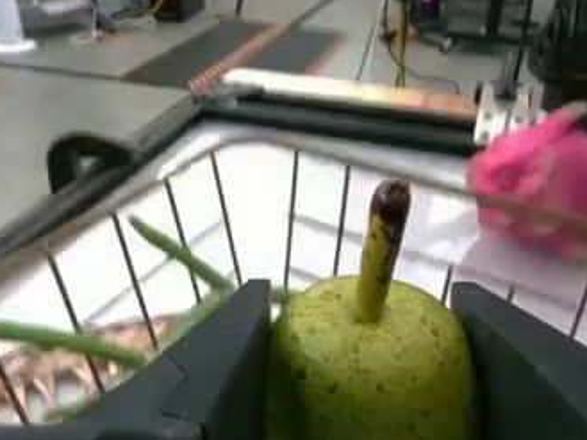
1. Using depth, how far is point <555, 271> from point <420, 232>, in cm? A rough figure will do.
Estimated: 10 centimetres.
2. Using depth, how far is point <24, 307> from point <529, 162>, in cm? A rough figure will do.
Estimated: 33 centimetres.
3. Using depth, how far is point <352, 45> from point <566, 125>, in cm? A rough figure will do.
Estimated: 333 centimetres.
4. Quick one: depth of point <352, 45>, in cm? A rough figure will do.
It's about 356 centimetres away.
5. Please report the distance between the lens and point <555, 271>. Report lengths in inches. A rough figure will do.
Approximately 15 inches.
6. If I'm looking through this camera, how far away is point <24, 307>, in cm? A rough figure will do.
It's about 36 centimetres away.
